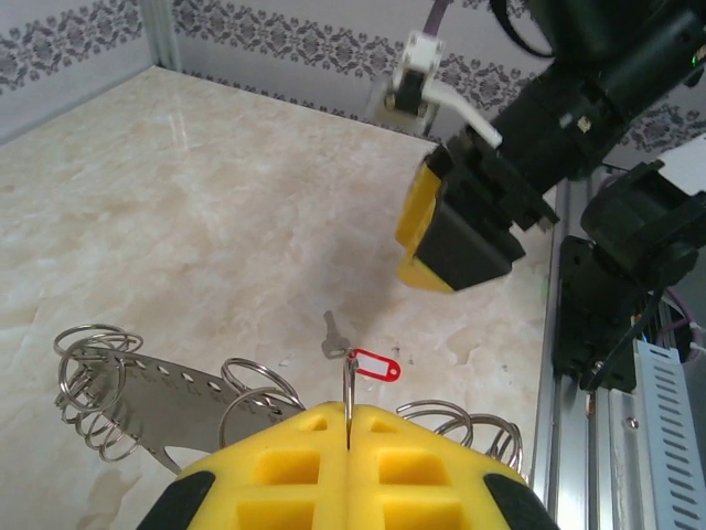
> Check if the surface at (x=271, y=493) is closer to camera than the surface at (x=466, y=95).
yes
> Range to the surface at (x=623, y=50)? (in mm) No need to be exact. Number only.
211
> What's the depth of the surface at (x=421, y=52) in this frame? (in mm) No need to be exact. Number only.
226
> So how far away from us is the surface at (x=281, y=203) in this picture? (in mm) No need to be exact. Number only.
530
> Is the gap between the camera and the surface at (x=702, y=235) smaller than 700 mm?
yes
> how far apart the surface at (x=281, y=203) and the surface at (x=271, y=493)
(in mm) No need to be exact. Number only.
487
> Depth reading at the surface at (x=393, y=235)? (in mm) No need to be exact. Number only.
508
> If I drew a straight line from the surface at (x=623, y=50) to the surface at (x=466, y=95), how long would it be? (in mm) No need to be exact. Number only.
491
